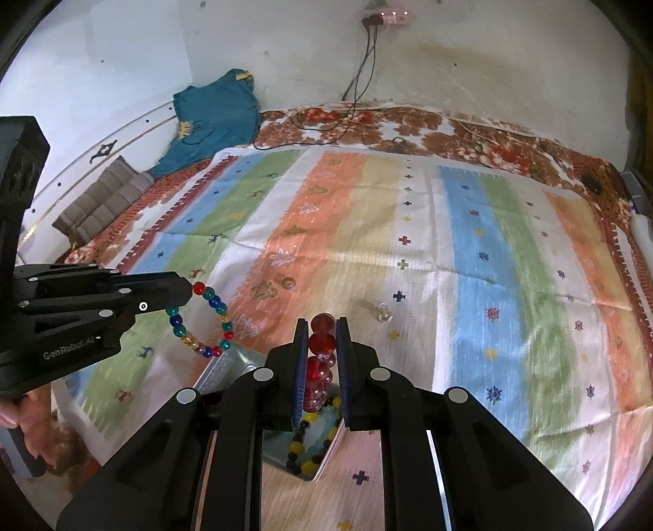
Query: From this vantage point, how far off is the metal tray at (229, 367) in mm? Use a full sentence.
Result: The range from the camera to the metal tray at (229, 367) is 240 millimeters.
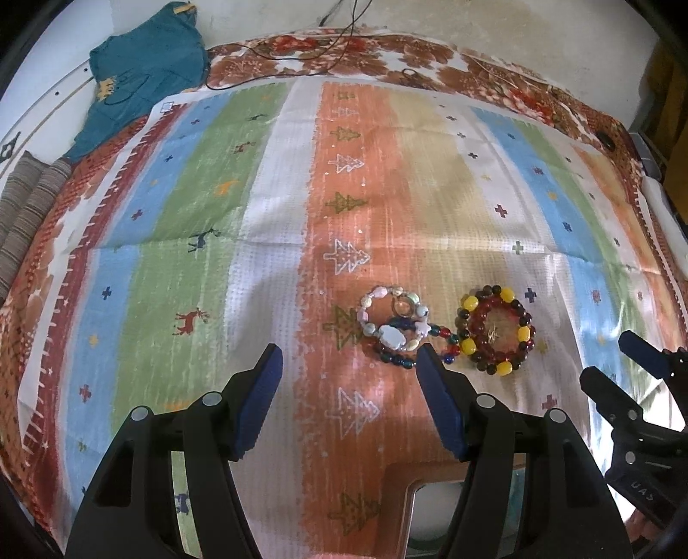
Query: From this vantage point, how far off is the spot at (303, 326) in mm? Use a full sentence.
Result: The range from the camera to the spot at (303, 326) is 207 millimeters.
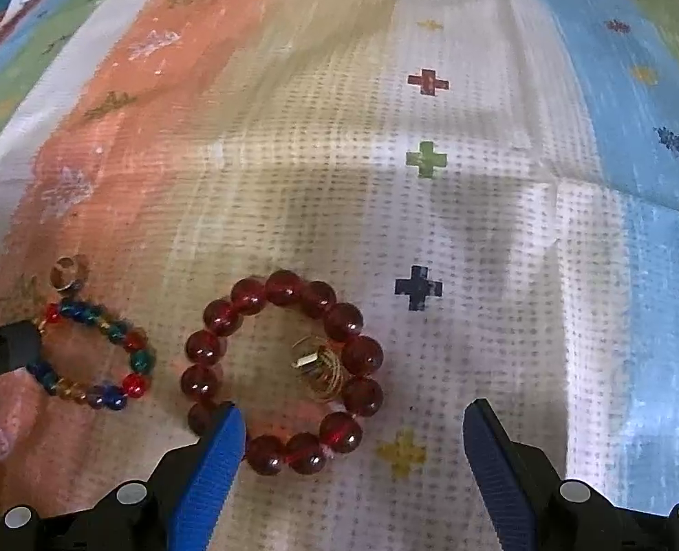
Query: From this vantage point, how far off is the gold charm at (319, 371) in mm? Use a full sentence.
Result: The range from the camera to the gold charm at (319, 371) is 136 millimeters.
